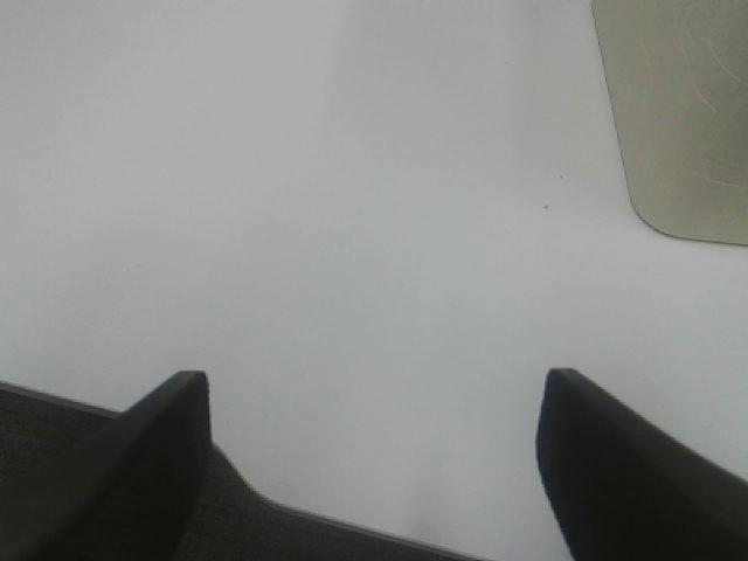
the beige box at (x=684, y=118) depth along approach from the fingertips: 26 centimetres
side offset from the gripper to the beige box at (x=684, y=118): Right: 19 centimetres
